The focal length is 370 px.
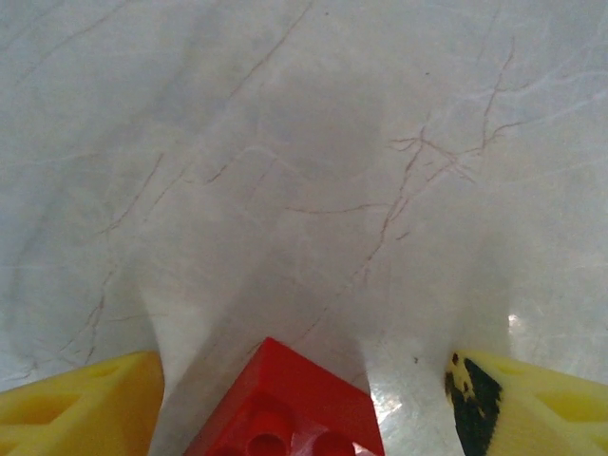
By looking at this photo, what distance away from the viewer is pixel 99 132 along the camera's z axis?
8.0 centimetres

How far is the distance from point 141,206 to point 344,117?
4.9 centimetres

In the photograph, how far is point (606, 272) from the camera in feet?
0.28

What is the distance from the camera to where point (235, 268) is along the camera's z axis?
0.09m

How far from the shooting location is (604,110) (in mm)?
77

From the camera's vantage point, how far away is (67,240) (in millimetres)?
86

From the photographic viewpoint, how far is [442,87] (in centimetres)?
7.6

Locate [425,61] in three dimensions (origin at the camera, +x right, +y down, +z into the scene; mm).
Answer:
(25, -34, 75)

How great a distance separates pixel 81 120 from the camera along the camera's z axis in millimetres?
80

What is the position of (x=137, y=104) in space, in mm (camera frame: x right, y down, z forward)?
(-34, -26, 79)

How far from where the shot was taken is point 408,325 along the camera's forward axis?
0.295ft

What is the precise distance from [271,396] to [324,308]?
2.5 centimetres

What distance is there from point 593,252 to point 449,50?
0.184ft

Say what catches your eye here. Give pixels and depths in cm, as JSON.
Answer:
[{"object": "red lego", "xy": [286, 422], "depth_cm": 7.1}]

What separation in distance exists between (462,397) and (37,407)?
0.09 metres
